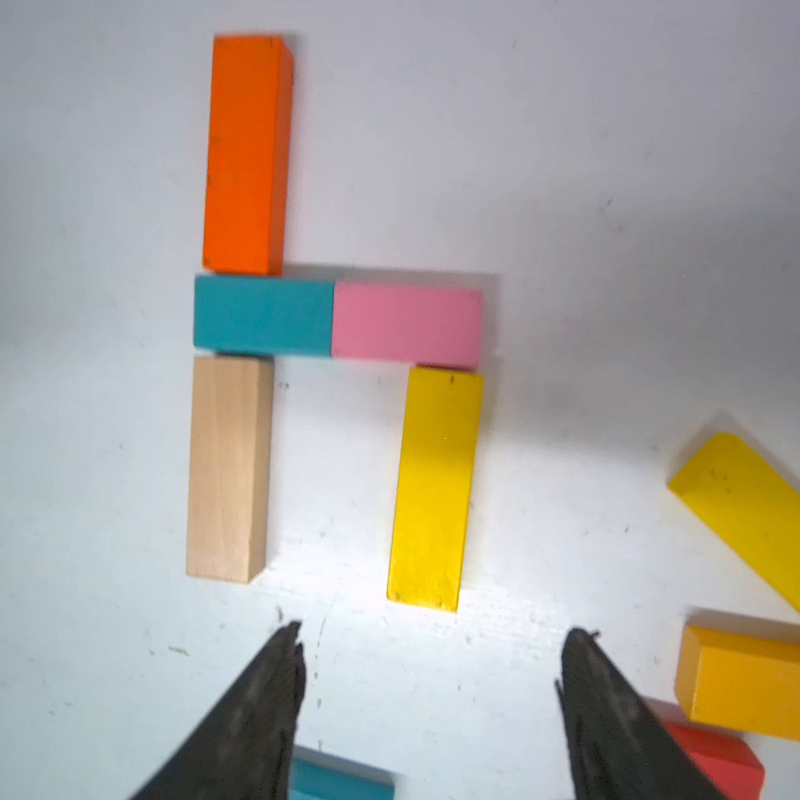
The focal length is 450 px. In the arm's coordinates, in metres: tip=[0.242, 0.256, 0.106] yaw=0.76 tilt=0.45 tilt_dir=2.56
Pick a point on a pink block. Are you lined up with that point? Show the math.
Pink block: pixel (407, 325)
Spot straight below the gripper: (442, 530)
Error right in the image ≈ -0.013 m
Error up in the image ≈ 0.076 m
Image right, in the arm's axes = (cos(yaw), sin(yaw)) = (cos(0.76), sin(0.76)) = (0.725, 0.689)
Image up, in the arm's axes = (-sin(yaw), cos(yaw)) = (-0.689, 0.725)
Move = error right × image right + error up × image up = -0.013 × (0.725, 0.689) + 0.076 × (-0.689, 0.725) = (-0.062, 0.046) m
New position = tip + move = (0.242, 0.256) + (-0.062, 0.046) = (0.180, 0.302) m
Length of the move = √((-0.062)² + 0.046²) = 0.077 m
Lined up (within 0.02 m)? 0.077 ≥ 0.02, so no
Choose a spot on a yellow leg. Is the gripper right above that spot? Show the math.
Yellow leg: pixel (434, 488)
Spot straight below the gripper: (442, 530)
Error right in the image ≈ -0.003 m
Error up in the image ≈ 0.016 m
Image right, in the arm's axes = (cos(yaw), sin(yaw)) = (cos(0.76), sin(0.76)) = (0.725, 0.689)
Image up, in the arm's axes = (-sin(yaw), cos(yaw)) = (-0.689, 0.725)
Move = error right × image right + error up × image up = -0.003 × (0.725, 0.689) + 0.016 × (-0.689, 0.725) = (-0.013, 0.010) m
New position = tip + move = (0.242, 0.256) + (-0.013, 0.010) = (0.229, 0.266) m
Length of the move = √((-0.013)² + 0.010²) = 0.016 m
Lined up (within 0.02 m)? 0.016 < 0.02, so yes
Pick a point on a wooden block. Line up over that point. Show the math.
Wooden block: pixel (231, 468)
Spot straight below the gripper: (442, 530)
Error right in the image ≈ -0.088 m
Error up in the image ≈ 0.021 m
Image right, in the arm's axes = (cos(yaw), sin(yaw)) = (cos(0.76), sin(0.76)) = (0.725, 0.689)
Image up, in the arm's axes = (-sin(yaw), cos(yaw)) = (-0.689, 0.725)
Move = error right × image right + error up × image up = -0.088 × (0.725, 0.689) + 0.021 × (-0.689, 0.725) = (-0.078, -0.045) m
New position = tip + move = (0.242, 0.256) + (-0.078, -0.045) = (0.164, 0.211) m
Length of the move = √((-0.078)² + (-0.045)²) = 0.090 m
Lined up before moving (within 0.02 m)? 0.090 ≥ 0.02, so no
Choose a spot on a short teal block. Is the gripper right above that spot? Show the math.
Short teal block: pixel (264, 315)
Spot straight below the gripper: (442, 530)
Error right in the image ≈ -0.071 m
Error up in the image ≈ 0.080 m
Image right, in the arm's axes = (cos(yaw), sin(yaw)) = (cos(0.76), sin(0.76)) = (0.725, 0.689)
Image up, in the arm's axes = (-sin(yaw), cos(yaw)) = (-0.689, 0.725)
Move = error right × image right + error up × image up = -0.071 × (0.725, 0.689) + 0.080 × (-0.689, 0.725) = (-0.107, 0.009) m
New position = tip + move = (0.242, 0.256) + (-0.107, 0.009) = (0.135, 0.265) m
Length of the move = √((-0.107)² + 0.009²) = 0.107 m
Lined up (within 0.02 m)? 0.107 ≥ 0.02, so no
